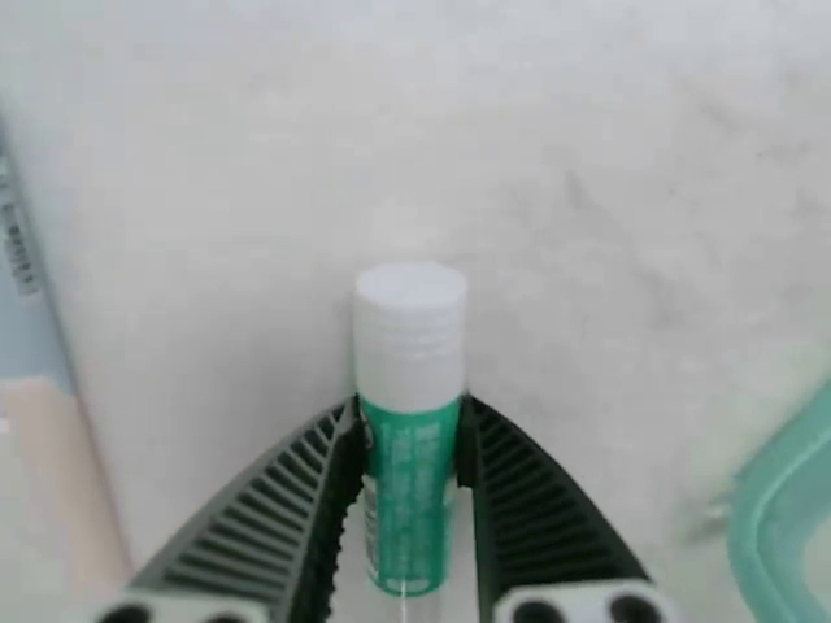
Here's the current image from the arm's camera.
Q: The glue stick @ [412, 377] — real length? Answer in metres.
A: 0.073m
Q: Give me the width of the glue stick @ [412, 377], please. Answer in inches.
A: 0.7in
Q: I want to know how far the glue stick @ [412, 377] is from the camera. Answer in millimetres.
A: 110mm
